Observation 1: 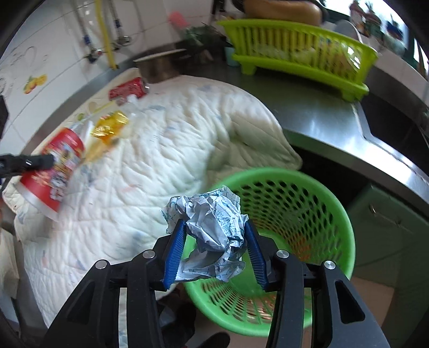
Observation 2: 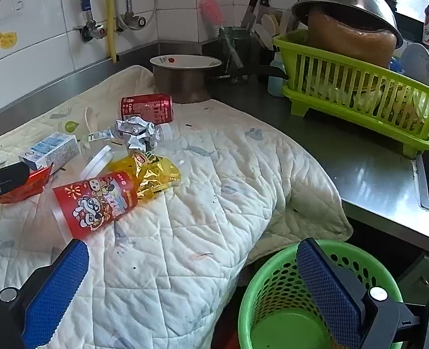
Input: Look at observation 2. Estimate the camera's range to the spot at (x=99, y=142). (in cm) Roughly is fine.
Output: 40 centimeters
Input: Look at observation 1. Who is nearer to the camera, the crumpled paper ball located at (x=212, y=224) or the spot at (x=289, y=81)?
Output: the crumpled paper ball located at (x=212, y=224)
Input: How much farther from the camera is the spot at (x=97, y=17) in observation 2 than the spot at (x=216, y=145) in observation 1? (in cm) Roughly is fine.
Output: 24 centimeters
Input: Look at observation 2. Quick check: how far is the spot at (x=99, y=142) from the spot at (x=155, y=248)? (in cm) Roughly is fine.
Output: 21 centimeters
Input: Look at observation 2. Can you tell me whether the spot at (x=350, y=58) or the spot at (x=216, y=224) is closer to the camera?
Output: the spot at (x=216, y=224)
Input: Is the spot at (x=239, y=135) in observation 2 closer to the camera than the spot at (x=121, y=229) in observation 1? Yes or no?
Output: no
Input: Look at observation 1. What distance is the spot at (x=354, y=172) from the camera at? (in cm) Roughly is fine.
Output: 23 centimeters
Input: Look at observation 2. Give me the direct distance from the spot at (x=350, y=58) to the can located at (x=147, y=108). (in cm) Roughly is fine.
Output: 43 centimeters
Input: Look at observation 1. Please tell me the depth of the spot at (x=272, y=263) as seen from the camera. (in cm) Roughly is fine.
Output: 7 centimeters
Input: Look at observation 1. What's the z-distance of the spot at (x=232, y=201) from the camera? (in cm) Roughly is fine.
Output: 12 centimeters
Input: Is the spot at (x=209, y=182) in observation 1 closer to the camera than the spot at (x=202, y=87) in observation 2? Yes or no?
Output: yes
